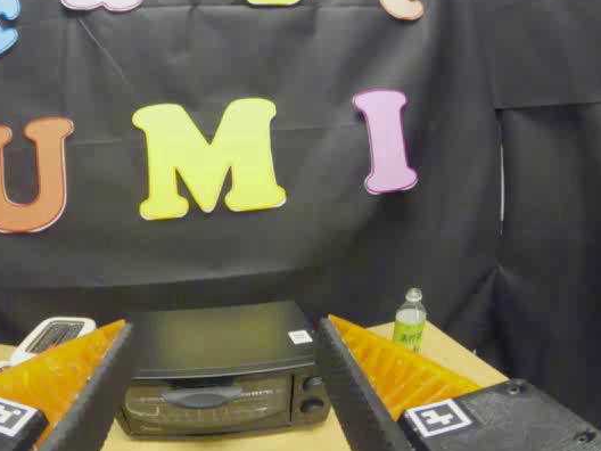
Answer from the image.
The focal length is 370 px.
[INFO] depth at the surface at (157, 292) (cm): 79.5
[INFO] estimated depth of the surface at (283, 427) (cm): 51.8
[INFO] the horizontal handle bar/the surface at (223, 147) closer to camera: horizontal handle bar
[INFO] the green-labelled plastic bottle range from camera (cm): 65.2
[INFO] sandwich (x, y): not found
